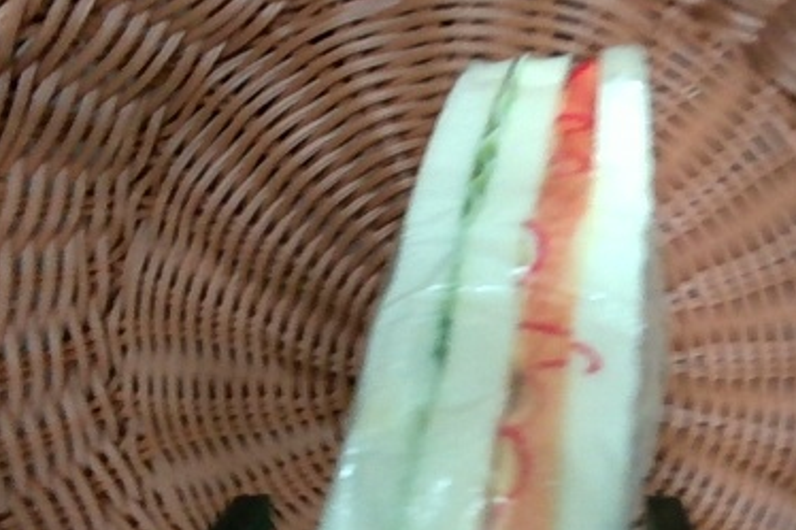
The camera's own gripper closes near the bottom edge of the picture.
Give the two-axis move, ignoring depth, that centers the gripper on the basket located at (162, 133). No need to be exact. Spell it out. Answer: Left: eighty-nine millimetres and up: seventy-six millimetres
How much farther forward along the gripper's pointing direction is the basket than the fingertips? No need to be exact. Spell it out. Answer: Eighty-one millimetres
